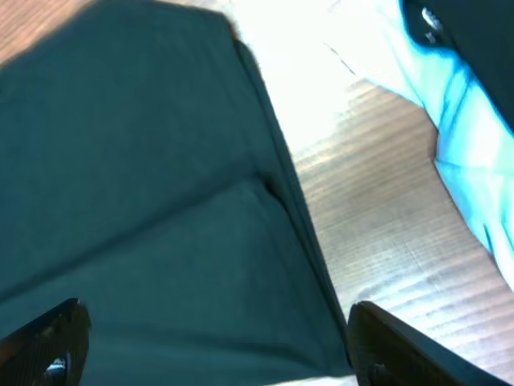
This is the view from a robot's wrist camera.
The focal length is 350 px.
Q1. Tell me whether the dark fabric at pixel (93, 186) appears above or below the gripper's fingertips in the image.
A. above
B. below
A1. A

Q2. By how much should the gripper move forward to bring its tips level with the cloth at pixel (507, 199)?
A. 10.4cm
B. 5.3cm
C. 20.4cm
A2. A

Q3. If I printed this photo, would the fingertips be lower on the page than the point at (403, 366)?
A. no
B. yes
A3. A

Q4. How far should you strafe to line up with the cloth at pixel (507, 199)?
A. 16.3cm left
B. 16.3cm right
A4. B

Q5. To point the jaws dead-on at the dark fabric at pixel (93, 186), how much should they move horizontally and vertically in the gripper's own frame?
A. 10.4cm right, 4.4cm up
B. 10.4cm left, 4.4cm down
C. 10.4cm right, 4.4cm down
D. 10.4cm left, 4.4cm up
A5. B

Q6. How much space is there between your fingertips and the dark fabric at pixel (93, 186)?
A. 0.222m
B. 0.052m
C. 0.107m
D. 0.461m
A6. A

